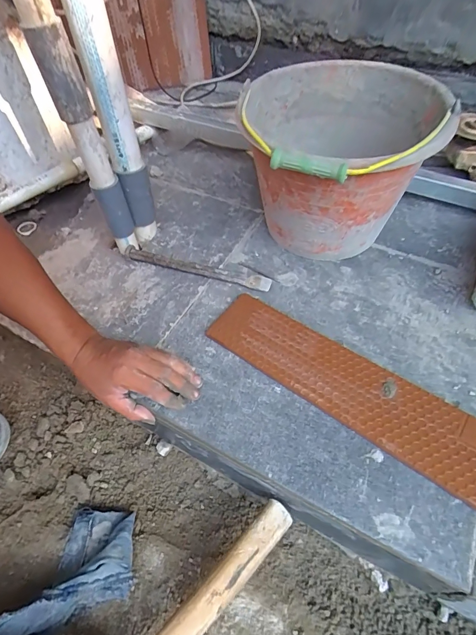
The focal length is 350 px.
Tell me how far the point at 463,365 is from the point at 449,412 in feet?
0.254

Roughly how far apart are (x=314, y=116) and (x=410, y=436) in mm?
504

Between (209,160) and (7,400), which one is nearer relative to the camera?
(7,400)

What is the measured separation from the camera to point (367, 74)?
522 millimetres

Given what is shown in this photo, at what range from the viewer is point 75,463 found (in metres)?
0.482

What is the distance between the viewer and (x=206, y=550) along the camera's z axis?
0.410 meters

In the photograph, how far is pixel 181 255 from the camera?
1.910 feet

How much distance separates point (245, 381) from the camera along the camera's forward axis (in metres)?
0.436

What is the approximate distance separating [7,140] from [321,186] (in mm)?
527

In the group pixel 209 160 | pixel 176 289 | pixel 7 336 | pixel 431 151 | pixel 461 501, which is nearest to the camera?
pixel 461 501

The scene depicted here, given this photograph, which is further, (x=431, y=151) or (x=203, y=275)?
(x=203, y=275)

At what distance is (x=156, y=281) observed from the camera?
54.4 cm

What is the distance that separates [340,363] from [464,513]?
0.621 feet

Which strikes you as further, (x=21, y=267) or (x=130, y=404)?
(x=130, y=404)

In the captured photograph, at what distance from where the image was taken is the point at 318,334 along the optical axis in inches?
18.22

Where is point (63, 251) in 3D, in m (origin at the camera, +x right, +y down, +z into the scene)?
(-0.301, -0.114, 0.599)

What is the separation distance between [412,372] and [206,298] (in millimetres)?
295

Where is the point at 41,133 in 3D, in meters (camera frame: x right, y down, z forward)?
(-0.343, -0.322, 0.606)

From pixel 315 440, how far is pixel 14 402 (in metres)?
0.463

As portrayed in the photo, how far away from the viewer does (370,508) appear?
0.348 metres

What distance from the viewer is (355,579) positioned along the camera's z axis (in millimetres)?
406

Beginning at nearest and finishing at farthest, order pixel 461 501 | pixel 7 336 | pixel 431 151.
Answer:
1. pixel 461 501
2. pixel 431 151
3. pixel 7 336

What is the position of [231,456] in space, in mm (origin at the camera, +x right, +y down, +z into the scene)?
(-8, 156, 388)
